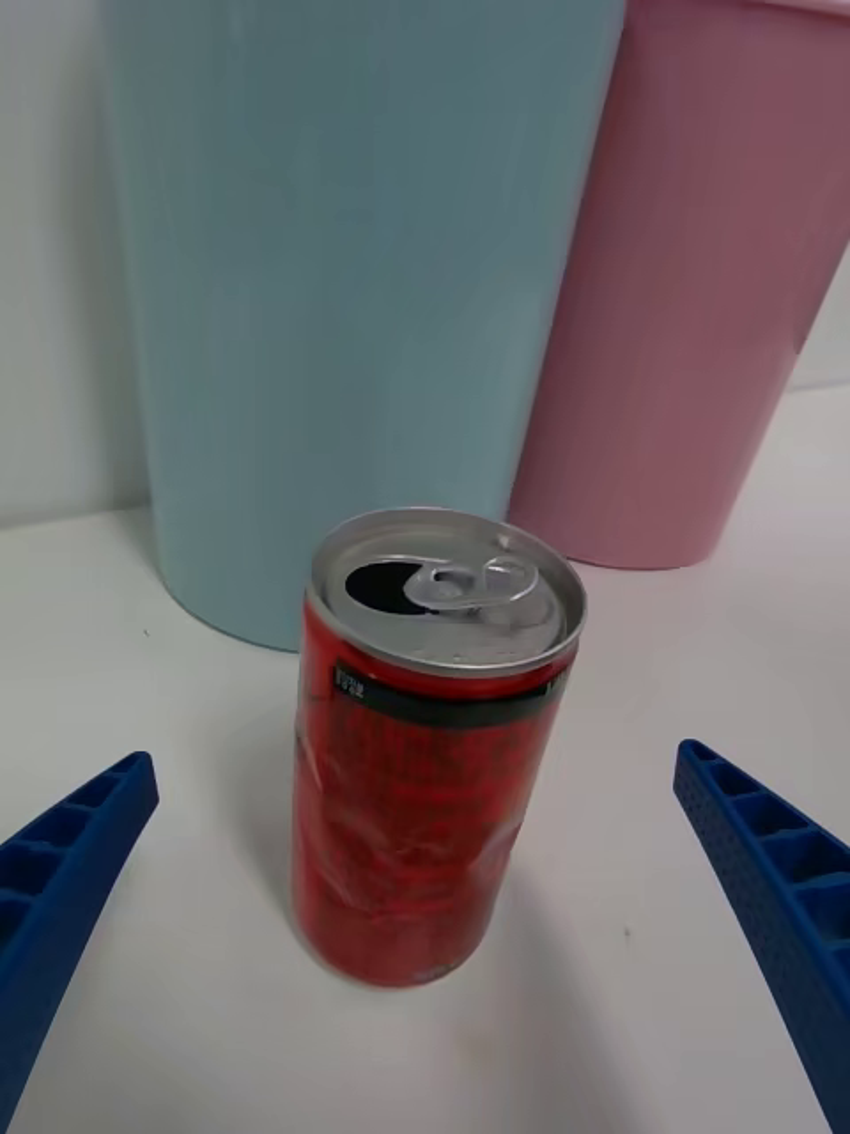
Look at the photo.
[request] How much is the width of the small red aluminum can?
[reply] 5cm.
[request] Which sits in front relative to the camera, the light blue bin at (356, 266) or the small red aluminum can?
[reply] The small red aluminum can.
